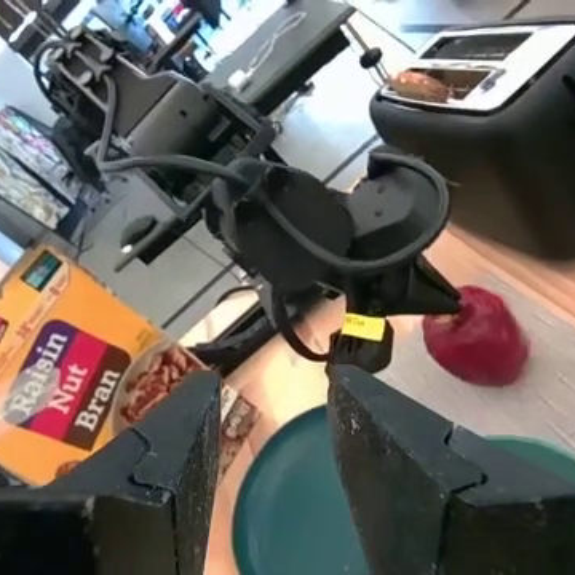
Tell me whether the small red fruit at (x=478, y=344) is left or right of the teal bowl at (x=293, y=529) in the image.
Right.
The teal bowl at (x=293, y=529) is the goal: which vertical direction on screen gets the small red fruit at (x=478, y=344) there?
Down.
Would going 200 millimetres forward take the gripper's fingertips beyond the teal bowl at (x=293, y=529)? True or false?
False.
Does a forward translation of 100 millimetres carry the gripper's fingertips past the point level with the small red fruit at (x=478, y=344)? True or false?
False.
